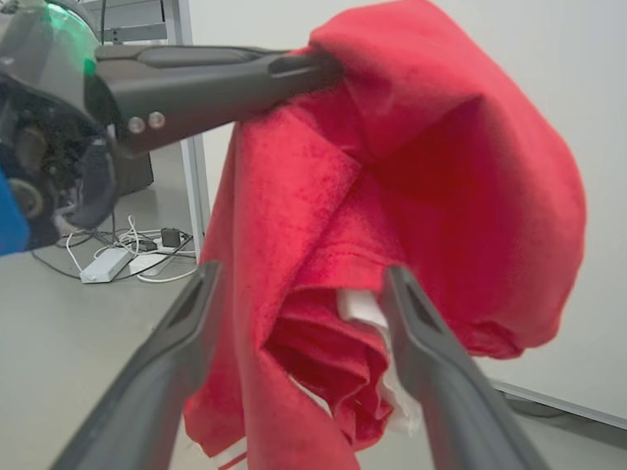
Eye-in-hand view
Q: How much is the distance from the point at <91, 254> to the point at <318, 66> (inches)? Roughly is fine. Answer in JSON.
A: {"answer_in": 60}
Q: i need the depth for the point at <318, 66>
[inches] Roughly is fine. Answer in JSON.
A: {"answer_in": 5}
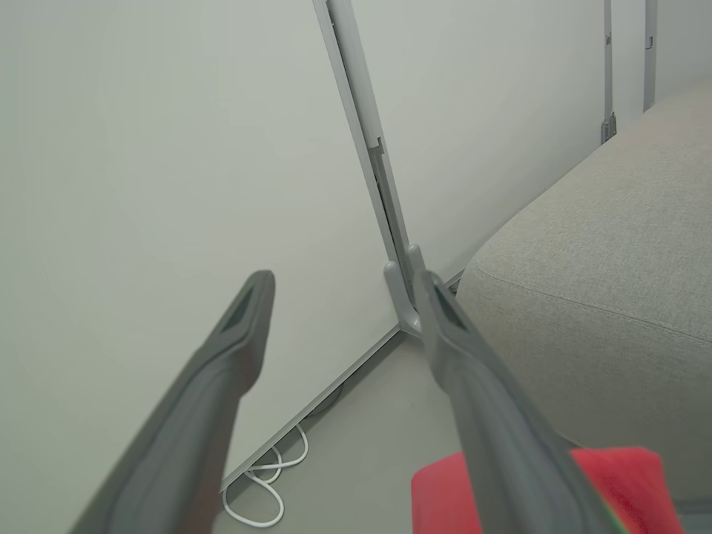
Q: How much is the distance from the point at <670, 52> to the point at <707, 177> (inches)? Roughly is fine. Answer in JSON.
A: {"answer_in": 38}
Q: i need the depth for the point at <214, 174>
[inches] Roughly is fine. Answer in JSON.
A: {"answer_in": 21}
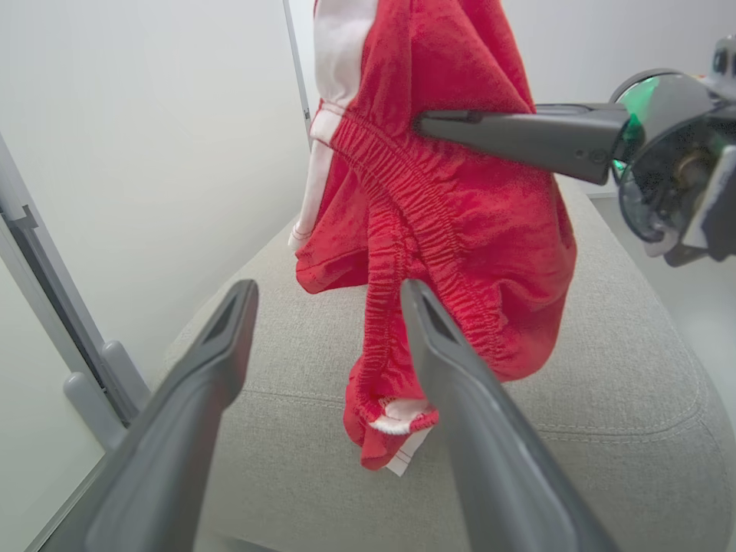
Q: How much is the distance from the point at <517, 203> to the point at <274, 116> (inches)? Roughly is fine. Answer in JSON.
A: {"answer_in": 45}
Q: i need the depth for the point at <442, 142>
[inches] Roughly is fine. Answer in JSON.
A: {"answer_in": 7}
